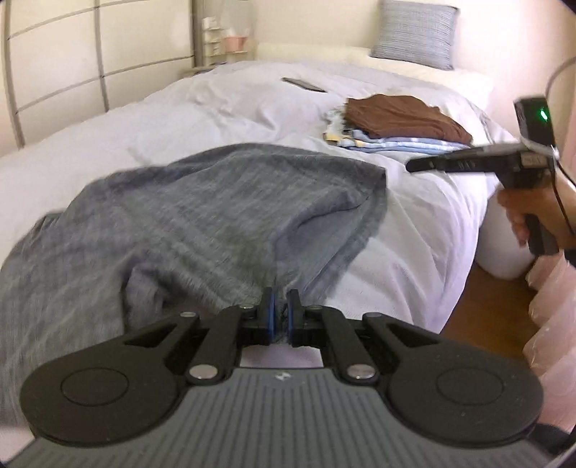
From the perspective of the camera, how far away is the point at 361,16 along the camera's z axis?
1164 millimetres

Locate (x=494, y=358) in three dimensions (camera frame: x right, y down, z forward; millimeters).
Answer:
(59, 37, 55)

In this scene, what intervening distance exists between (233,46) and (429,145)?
80.69 inches

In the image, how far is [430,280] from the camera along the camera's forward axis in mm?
245

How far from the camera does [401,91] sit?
0.78m

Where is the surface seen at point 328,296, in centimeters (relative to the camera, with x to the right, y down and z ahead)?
(2.8, 4.8, 19.7)

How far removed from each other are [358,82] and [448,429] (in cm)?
107.4

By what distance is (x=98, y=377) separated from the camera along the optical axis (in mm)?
49

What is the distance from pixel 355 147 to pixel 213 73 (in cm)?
98.2

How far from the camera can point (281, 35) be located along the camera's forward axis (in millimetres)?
1549

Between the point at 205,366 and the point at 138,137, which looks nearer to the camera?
the point at 205,366

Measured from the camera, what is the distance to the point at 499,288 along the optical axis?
0.84m

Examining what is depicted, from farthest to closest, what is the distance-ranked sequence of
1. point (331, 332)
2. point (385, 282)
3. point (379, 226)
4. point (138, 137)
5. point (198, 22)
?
point (198, 22), point (138, 137), point (379, 226), point (385, 282), point (331, 332)

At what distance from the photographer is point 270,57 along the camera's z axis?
1.52 meters

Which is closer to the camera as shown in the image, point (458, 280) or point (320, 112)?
point (458, 280)

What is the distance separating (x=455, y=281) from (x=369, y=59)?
1301 mm

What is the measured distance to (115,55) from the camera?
144.5 centimetres

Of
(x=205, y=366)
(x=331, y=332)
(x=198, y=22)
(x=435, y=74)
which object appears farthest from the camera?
(x=198, y=22)

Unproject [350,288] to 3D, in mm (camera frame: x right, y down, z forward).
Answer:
(48, 45, 212)

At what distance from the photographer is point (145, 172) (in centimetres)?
28.9

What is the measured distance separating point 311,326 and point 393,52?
4.708 ft

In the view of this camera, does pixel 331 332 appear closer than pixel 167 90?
Yes

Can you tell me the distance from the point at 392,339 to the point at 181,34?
108.74 inches
